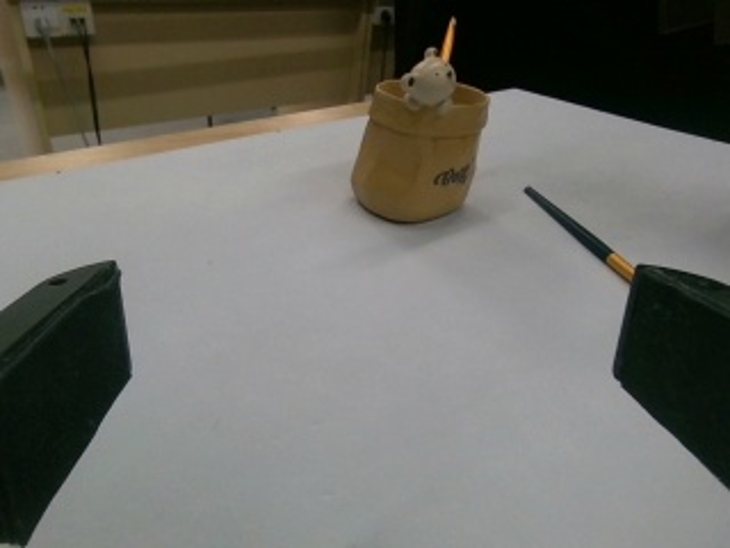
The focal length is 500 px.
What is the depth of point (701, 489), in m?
0.175
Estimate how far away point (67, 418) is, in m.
0.072
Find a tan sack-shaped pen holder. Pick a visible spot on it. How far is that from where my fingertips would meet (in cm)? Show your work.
Where the fingertips would meet: pixel (363, 282), depth ≈ 11.2 cm
Tan sack-shaped pen holder: pixel (414, 165), depth ≈ 30.7 cm
Ahead = object depth − fingertip depth = 30.7 − 11.2 = 19.5 cm
Right of the fingertips ≈ 4.9 cm
Down from the fingertips ≈ -6.9 cm
Straight-line distance = √(ahead² + right² + down²) = √(19.5² + 4.9² + (-6.9)²) = 21.3 cm
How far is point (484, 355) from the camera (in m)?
0.228
